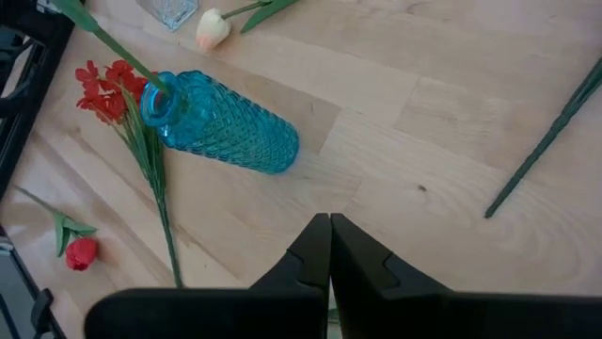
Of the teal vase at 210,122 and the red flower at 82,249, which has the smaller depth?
teal vase
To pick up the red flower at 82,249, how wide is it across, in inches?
1.5
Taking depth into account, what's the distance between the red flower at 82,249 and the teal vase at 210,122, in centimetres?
32.6
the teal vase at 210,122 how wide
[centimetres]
4.8
